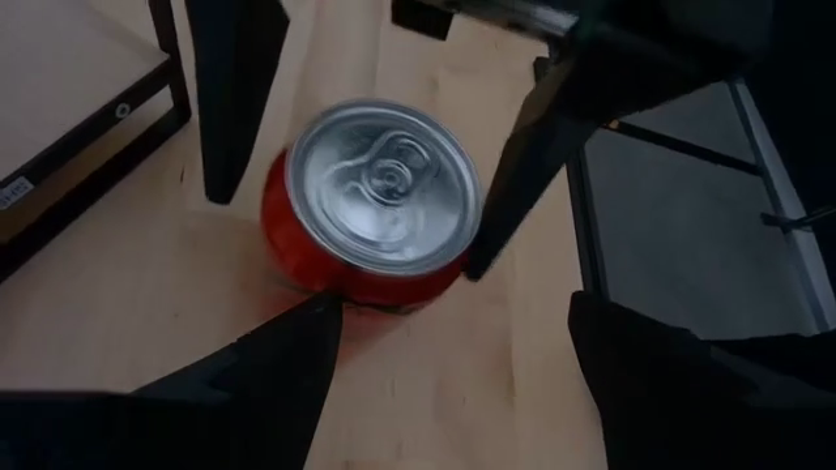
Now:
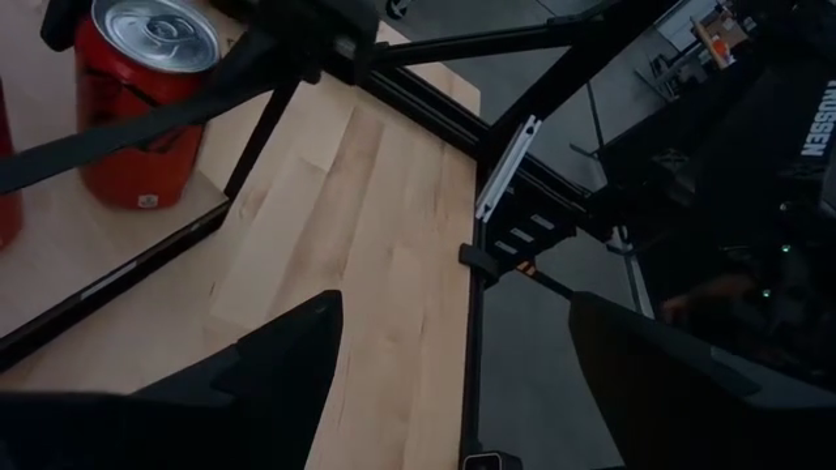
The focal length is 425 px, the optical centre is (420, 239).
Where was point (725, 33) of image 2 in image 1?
out of view
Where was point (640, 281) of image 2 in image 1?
[751, 106]
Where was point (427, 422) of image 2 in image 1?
[535, 301]
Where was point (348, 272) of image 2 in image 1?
hidden
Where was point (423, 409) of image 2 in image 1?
[525, 285]
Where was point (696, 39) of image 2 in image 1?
out of view
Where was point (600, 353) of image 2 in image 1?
on the gripper
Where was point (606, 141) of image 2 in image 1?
out of view
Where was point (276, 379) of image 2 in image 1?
on the gripper
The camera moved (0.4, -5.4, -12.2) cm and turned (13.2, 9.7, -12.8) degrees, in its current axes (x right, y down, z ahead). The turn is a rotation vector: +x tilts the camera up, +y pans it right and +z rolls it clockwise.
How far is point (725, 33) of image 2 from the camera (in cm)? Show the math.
Same point in image 1: out of view, so can't triangulate
Estimated depth ≈ 470.7 cm
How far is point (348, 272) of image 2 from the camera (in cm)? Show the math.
Same point in image 1: hidden, so can't triangulate
Estimated depth ≈ 40.3 cm
